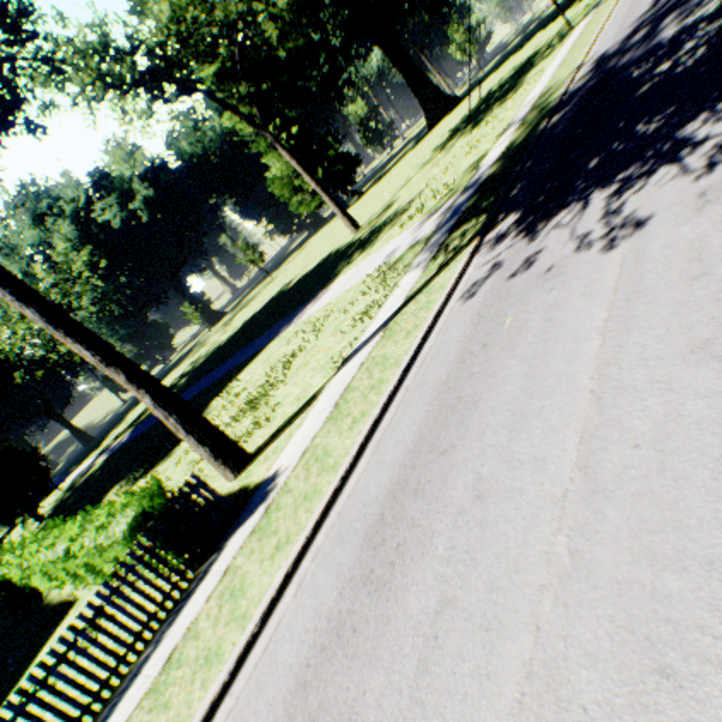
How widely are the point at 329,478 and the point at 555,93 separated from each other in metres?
19.6

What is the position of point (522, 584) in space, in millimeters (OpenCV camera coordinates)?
(1401, 1918, 4573)

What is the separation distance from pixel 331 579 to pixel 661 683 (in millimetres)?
4454

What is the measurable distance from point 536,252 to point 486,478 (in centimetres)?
570

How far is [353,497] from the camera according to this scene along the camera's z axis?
27.0ft

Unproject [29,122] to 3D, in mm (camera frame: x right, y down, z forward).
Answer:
(-8896, -6482, 15854)

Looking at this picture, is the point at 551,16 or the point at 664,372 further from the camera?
the point at 551,16

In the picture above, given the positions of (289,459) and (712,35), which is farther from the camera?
(712,35)

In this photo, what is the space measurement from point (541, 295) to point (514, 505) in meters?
4.32

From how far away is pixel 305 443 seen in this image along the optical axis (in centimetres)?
1140

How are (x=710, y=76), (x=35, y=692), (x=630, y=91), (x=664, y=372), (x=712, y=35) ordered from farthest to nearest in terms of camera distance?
(x=630, y=91), (x=712, y=35), (x=710, y=76), (x=35, y=692), (x=664, y=372)

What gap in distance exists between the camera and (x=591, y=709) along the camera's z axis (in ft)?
11.1

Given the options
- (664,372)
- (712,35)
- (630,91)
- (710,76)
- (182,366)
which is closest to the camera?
(664,372)

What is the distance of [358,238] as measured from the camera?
1340 inches

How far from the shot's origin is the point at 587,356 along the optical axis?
20.8ft

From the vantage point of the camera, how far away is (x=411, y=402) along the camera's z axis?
9263mm

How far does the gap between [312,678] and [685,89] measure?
12653 mm

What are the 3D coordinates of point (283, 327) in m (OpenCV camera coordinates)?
(-3.79, -1.67, 28.06)

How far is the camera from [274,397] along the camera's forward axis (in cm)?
1730

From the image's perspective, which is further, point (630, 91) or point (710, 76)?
point (630, 91)

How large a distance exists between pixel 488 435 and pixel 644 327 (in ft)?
7.26

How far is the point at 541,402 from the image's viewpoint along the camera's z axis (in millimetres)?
6366

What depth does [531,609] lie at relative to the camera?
431 cm
